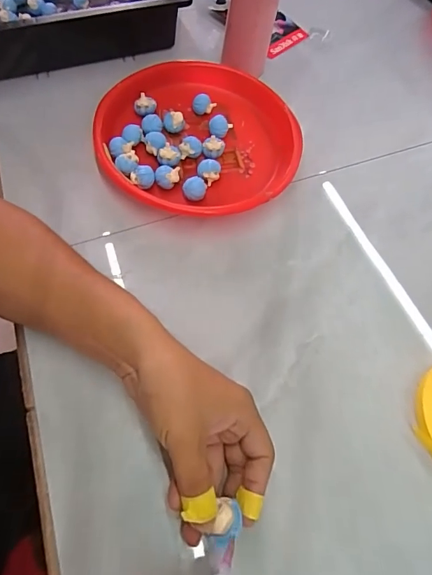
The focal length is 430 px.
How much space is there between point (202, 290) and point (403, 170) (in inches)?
11.93

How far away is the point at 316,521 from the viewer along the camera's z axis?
409 millimetres

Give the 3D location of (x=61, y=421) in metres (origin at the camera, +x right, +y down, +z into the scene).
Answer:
(-0.139, 0.109, 0.423)

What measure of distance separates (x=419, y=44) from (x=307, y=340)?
57.0 centimetres

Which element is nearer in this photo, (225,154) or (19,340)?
(19,340)

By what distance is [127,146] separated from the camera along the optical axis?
492 mm

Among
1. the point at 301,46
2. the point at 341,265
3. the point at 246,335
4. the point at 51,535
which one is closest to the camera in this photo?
the point at 51,535

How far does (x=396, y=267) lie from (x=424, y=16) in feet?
1.708

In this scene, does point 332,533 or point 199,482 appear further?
point 332,533

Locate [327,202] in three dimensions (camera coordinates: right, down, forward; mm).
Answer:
(134, -108, 518)

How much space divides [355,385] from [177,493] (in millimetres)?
191

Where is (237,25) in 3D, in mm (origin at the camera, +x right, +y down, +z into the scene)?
(31, -364, 528)

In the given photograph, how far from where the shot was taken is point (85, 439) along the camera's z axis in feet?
1.377

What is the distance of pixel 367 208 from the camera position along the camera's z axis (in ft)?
1.733

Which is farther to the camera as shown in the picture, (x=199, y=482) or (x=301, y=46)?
(x=301, y=46)

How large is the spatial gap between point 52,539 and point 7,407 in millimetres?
205

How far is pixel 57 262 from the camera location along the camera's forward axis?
1.278ft

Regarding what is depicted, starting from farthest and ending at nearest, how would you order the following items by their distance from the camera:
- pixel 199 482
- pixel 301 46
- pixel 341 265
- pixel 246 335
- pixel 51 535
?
pixel 301 46
pixel 341 265
pixel 246 335
pixel 51 535
pixel 199 482

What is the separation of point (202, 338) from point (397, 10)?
0.705 m

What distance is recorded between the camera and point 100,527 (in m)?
0.402

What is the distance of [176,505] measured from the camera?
0.360m

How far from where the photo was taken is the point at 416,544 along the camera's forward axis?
407 millimetres

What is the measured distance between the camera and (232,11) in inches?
19.95
